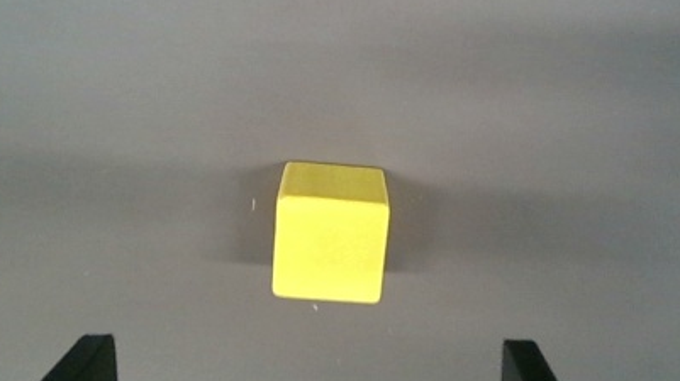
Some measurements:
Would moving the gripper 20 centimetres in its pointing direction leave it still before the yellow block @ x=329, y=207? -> Nope
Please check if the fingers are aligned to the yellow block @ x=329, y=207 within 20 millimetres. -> Yep
